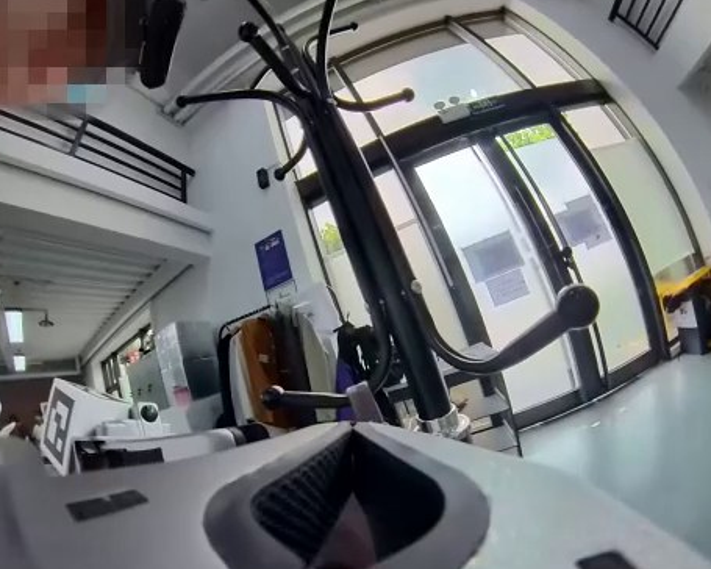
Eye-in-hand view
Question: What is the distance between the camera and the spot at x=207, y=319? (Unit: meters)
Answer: 2.08 m

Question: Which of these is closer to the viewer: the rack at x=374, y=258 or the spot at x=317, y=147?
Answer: the rack at x=374, y=258

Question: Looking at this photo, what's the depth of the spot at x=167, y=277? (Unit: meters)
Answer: 2.32 m

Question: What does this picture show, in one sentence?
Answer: It shows a wide, tilted view of an indoor space with a dark coat stand in front of glass doors and clothes hanging nearby.

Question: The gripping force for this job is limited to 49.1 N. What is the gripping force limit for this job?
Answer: 49.1 N

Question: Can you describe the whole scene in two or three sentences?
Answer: A dark coat stand with curved, ball-tipped arms rises in front of the camera inside a bright room with white walls. Behind it are tall glass doors in dark frames, with clothes hanging on a rail to the left. A railing runs along an upper level, and part of a grey device fills the bottom of the view.

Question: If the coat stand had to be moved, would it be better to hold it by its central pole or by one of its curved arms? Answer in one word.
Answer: Pole

